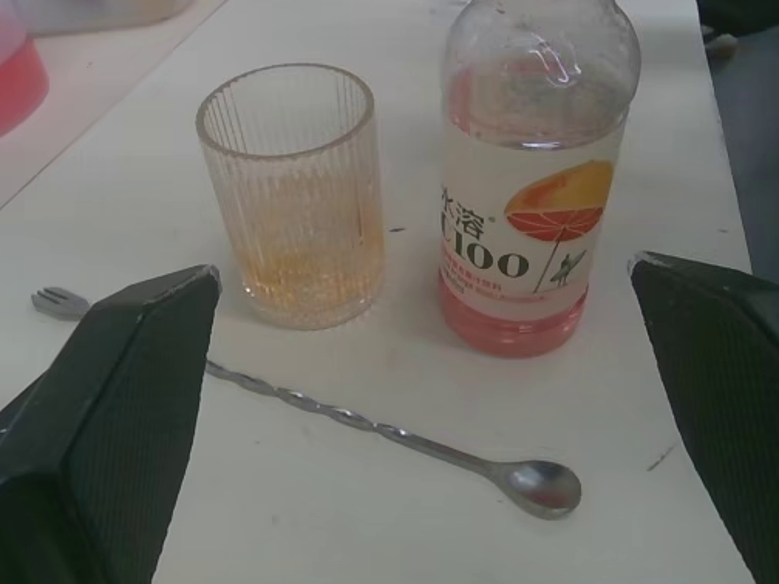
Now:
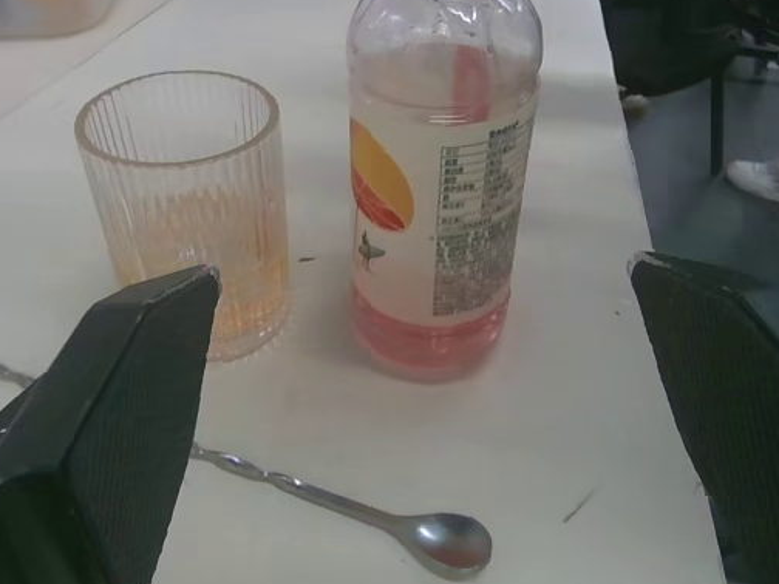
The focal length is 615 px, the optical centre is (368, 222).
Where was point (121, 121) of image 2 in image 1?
[233, 117]
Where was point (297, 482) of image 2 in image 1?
[402, 432]
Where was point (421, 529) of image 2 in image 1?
[515, 474]
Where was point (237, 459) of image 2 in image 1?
[349, 413]
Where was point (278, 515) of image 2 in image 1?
[387, 460]
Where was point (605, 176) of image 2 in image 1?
[689, 137]
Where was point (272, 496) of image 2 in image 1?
[381, 445]
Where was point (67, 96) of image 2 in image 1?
[165, 82]
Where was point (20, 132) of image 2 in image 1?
[129, 119]
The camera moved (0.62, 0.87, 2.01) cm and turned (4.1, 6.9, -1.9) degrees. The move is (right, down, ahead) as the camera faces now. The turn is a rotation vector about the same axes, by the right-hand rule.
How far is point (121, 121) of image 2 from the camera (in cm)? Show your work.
In image 1: (233, 117)
Lens distortion: small
With the camera's turn undone = (233, 117) rotated by (-4.1, -6.9, 1.9) degrees = (158, 153)
Disparity in x = 158 - 121 = 37 px
Pixels from centre = 158 - 368 = -210 px
Depth = (focal length · move right - pixels from centre · move ahead) / disparity = (615 · 0.62 - (-210) · 2.01) / 37 = (381.3 - (-422.1)) / 37 = 803.4 / 37 = 21.7 cm
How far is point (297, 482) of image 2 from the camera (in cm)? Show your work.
In image 1: (402, 432)
Lens distortion: small
With the camera's turn undone = (402, 432) rotated by (-4.1, -6.9, 1.9) degrees = (320, 483)
Disparity in x = 320 - 297 = 23 px
Pixels from centre = 320 - 368 = -48 px
Depth = (focal length · move right - pixels from centre · move ahead) / disparity = (615 · 0.62 - (-48) · 2.01) / 23 = (381.3 - (-96.48)) / 23 = 477.78 / 23 = 20.8 cm
